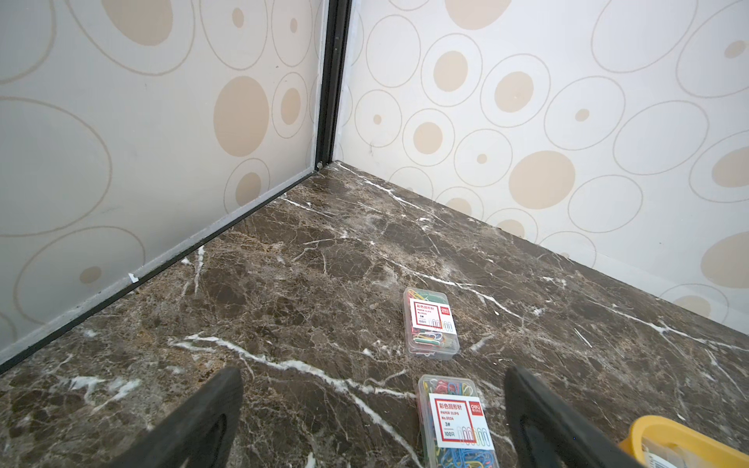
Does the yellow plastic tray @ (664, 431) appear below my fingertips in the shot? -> Yes.
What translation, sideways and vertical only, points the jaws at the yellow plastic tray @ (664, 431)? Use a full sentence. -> The planar move that aligns the end effector with the yellow plastic tray is 23 cm right and 13 cm down.
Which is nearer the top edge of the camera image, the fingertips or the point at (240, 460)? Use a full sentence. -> The fingertips are nearer the top of the camera image than the point at (240, 460).
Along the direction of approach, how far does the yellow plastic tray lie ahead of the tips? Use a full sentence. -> Ignoring sideways offset, the yellow plastic tray is ahead of the fingertips along the gripper's pointing direction by 5 cm.
